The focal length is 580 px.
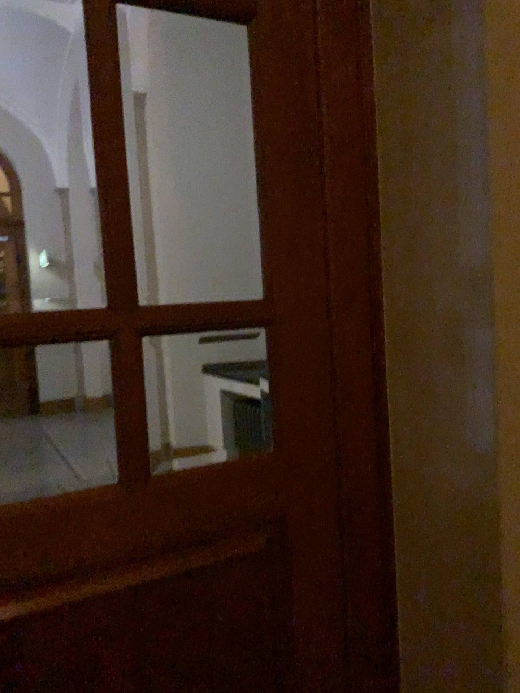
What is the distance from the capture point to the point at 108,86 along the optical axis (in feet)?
3.94

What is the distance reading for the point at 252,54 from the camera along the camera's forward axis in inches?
53.2

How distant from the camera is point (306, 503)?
1420 millimetres

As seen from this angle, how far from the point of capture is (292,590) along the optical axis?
4.65ft

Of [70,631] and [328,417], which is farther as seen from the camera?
[328,417]

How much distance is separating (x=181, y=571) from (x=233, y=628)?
0.65 feet

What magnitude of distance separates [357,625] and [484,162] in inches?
45.5

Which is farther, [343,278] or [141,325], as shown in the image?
[343,278]

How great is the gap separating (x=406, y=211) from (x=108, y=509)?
3.11 ft

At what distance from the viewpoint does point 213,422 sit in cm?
487

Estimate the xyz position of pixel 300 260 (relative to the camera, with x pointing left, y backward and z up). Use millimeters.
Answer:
(-102, -1401, 192)

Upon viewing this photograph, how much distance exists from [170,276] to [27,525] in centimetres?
394

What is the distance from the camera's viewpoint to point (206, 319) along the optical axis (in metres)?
1.24

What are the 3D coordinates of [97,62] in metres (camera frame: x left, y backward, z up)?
(0.34, -1.21, 0.58)

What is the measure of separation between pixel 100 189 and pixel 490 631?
124 centimetres

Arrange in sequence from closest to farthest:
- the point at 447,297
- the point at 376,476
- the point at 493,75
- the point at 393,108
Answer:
the point at 493,75
the point at 447,297
the point at 393,108
the point at 376,476

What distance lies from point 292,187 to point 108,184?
17.7 inches

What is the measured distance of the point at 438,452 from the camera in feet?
4.35

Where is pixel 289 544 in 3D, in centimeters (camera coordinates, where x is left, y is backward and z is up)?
(-8, -141, -50)

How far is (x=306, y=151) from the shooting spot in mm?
1400

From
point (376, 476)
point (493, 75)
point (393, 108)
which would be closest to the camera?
point (493, 75)

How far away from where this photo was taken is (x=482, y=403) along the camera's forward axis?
1.22 meters

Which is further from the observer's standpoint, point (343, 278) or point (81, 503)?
point (343, 278)
